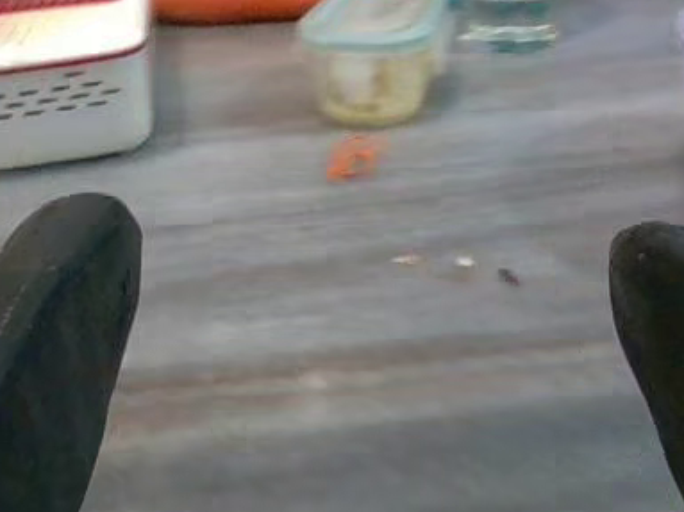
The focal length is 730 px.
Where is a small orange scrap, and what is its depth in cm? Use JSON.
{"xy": [356, 156], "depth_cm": 31.1}
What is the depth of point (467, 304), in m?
0.219
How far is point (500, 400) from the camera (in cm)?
18.4
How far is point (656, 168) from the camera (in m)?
0.283
